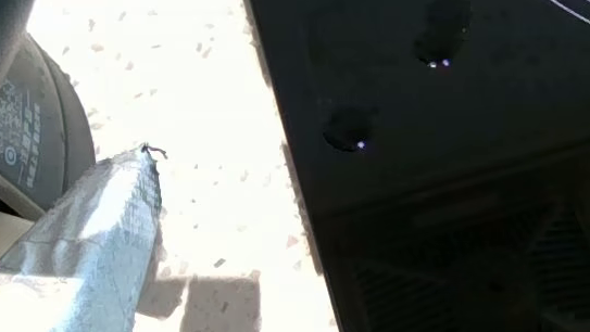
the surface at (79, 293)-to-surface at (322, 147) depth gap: 7.1 cm
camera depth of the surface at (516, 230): 14.6 cm
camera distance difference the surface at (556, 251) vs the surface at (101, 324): 4.9 cm
